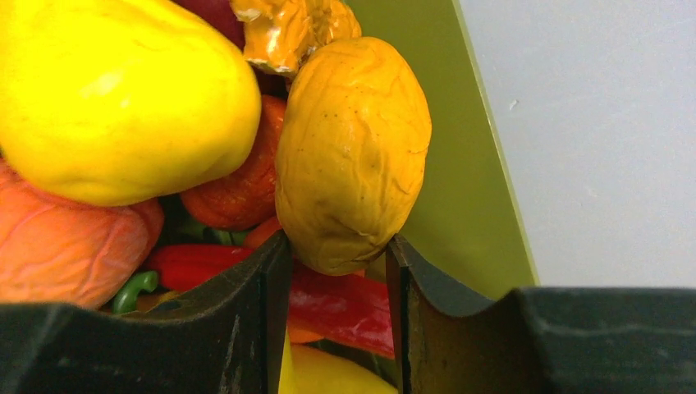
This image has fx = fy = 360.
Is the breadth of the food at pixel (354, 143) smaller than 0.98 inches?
Nope.
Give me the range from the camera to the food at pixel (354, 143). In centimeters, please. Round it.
11 centimeters.
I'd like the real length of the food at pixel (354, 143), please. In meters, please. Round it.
0.09 meters.
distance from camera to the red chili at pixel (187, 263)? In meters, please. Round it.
0.15 meters.
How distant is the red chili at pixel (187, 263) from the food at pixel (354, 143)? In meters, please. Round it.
0.09 meters.
